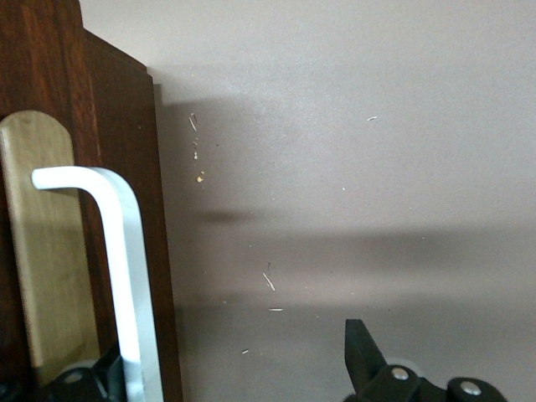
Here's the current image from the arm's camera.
The three-part move needed to put the fingertips on the white handle at [112, 193] is 2 inches to the left, 3 inches up and 2 inches back.
